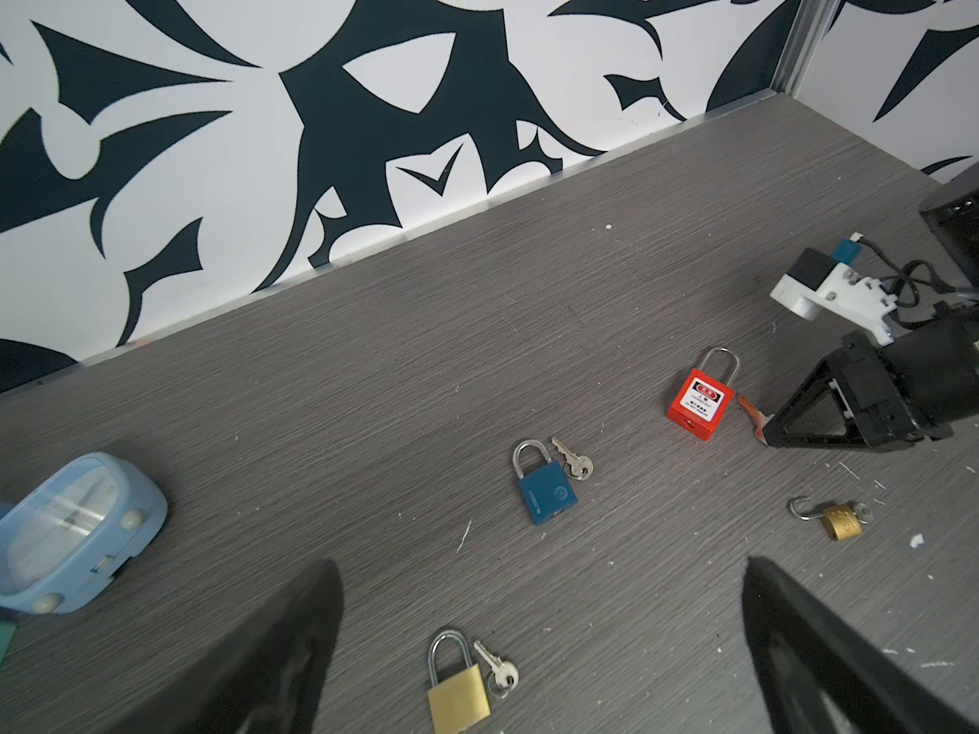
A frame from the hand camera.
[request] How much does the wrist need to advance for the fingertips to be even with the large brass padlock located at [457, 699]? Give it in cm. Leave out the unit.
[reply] 8.0
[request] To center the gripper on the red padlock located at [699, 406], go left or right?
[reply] right
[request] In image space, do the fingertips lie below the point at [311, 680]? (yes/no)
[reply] no
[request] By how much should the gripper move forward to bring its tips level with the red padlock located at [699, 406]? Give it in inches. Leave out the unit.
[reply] 9.1
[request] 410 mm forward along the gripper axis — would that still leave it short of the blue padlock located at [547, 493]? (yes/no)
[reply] no
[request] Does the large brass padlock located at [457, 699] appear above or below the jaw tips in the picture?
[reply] below
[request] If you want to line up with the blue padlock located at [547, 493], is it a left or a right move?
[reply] right
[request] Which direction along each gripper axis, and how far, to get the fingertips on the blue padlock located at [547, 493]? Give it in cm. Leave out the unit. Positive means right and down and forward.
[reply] (1.2, 15.0, 18.0)
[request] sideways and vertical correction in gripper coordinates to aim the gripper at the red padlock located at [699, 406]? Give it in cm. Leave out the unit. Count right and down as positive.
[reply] (14.2, 10.9)
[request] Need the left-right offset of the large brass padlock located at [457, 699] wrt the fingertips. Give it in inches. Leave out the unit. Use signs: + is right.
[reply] -1.9
